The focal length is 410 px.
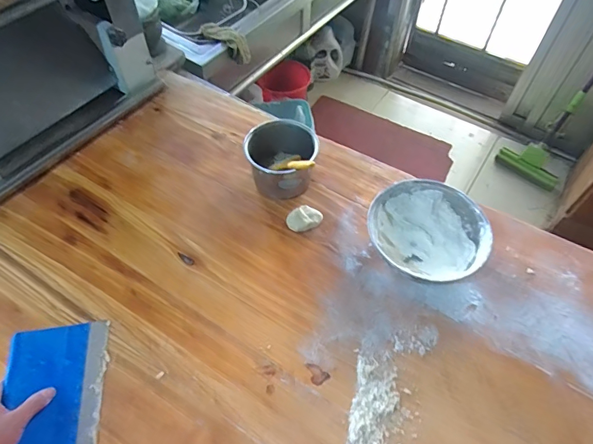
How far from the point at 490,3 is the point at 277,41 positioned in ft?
4.142

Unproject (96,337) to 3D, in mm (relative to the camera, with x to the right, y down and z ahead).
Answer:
(-312, 180, 644)

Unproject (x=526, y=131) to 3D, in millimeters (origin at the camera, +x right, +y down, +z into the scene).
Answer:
(1205, -474, 2156)

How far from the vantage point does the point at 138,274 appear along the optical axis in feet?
2.361

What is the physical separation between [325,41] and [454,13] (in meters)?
0.718

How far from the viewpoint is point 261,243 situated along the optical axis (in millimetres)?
756

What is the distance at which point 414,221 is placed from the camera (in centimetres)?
76.5

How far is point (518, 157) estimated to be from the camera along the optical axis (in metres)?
1.922

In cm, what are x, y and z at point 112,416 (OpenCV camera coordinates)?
(-26.3, 27.8, 58.7)

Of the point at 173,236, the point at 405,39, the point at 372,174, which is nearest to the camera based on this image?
the point at 173,236

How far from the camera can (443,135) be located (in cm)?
226.6

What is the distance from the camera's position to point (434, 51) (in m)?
2.419

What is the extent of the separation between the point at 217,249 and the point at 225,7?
1002mm

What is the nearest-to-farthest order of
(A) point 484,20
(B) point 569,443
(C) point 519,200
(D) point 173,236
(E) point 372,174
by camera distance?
(B) point 569,443 < (D) point 173,236 < (E) point 372,174 < (C) point 519,200 < (A) point 484,20

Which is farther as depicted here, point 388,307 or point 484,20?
point 484,20

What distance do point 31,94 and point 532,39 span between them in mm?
2203

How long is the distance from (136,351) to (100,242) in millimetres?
230

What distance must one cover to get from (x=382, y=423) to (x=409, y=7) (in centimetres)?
219.4

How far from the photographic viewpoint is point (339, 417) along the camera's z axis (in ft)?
1.920

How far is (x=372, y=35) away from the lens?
2.227 metres

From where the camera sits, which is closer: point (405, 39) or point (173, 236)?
point (173, 236)

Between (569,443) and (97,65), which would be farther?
(97,65)

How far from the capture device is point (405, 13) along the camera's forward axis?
2.160 m
